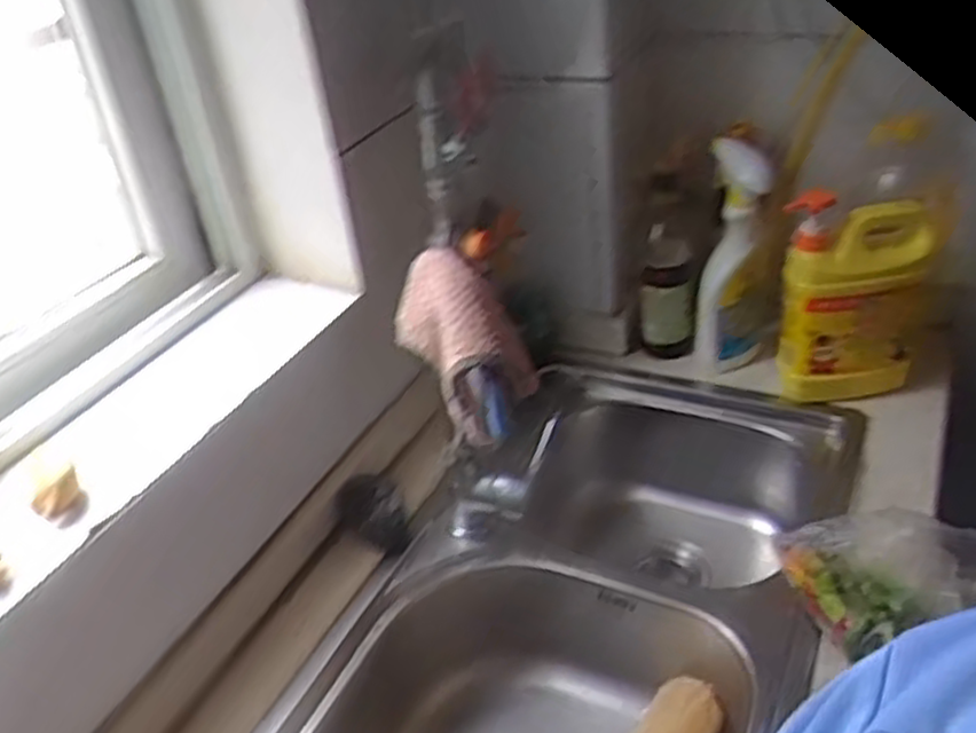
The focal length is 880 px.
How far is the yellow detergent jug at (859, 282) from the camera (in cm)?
95.4
